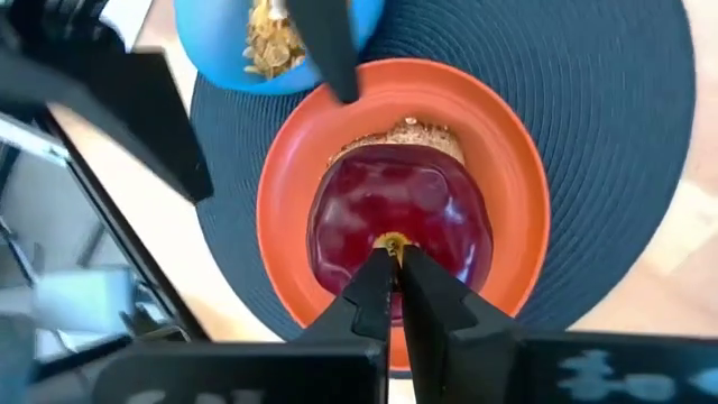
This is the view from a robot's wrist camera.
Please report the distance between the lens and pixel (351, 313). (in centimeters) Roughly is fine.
Approximately 6 cm.

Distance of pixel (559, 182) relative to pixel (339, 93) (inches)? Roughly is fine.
Straight line: 7 in.

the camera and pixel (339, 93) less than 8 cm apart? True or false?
false

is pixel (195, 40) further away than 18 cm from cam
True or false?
true

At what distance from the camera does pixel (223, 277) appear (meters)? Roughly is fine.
I'd say 0.36 m.

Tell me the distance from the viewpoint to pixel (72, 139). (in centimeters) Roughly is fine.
Around 51 cm.

